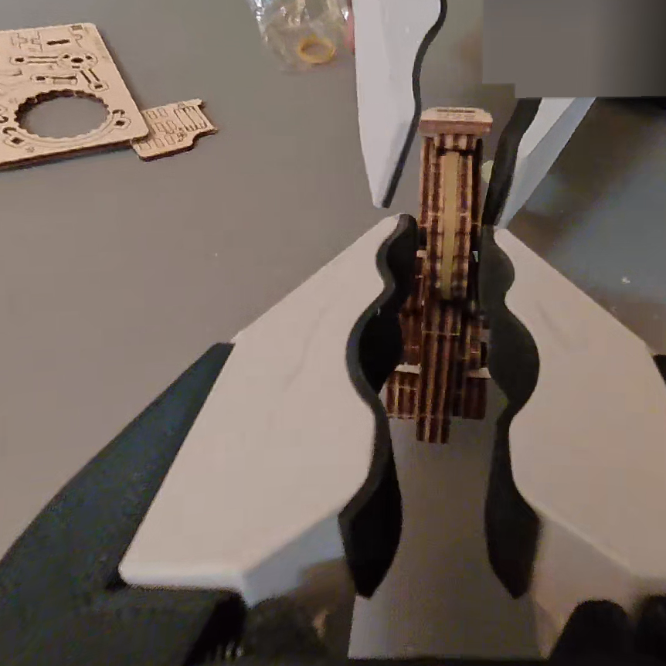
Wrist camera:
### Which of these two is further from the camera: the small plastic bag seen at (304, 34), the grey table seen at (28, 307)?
small plastic bag

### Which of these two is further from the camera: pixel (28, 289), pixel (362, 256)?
pixel (28, 289)

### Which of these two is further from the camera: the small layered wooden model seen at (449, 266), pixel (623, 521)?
small layered wooden model seen at (449, 266)

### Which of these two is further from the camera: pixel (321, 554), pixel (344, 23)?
pixel (344, 23)

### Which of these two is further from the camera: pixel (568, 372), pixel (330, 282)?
pixel (330, 282)

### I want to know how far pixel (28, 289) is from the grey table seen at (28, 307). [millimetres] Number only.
8

